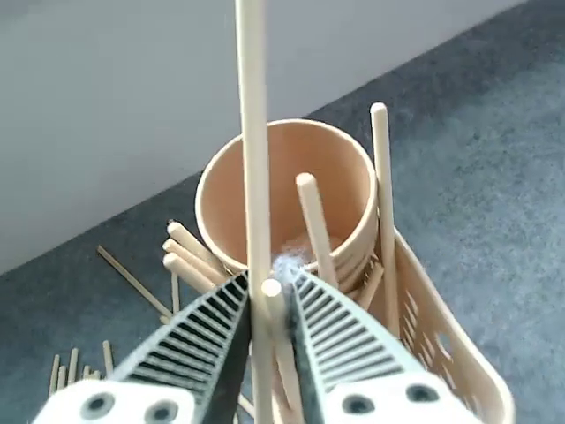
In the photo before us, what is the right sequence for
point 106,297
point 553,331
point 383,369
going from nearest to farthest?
point 383,369, point 553,331, point 106,297

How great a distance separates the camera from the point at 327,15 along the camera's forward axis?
0.393m

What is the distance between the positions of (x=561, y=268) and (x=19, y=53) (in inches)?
17.23

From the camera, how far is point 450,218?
0.345 m

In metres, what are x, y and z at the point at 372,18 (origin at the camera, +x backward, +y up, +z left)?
(-0.418, 0.201, -0.093)

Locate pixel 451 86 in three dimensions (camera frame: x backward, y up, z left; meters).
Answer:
(-0.440, 0.137, -0.185)

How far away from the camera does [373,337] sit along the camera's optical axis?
0.309ft

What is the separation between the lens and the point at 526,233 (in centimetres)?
32.2

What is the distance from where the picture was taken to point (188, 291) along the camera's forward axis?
35.9cm

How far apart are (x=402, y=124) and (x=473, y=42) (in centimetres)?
15.7

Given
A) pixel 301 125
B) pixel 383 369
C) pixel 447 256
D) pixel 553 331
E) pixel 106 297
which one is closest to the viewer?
pixel 383 369

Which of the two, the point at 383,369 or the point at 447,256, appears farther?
the point at 447,256

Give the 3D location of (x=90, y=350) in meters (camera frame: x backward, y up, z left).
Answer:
(-0.345, -0.120, 0.166)

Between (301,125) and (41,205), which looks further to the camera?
(41,205)

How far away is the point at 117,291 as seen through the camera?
1.232 feet

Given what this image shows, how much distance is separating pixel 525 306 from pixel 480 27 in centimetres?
35.9

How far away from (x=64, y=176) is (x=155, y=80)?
0.128m

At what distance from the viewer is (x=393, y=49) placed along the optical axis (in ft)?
1.504

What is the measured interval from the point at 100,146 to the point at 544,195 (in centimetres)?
39.9

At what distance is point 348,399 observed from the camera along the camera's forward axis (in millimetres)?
75

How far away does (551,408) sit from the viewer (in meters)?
0.249

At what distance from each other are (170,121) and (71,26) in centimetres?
11.7
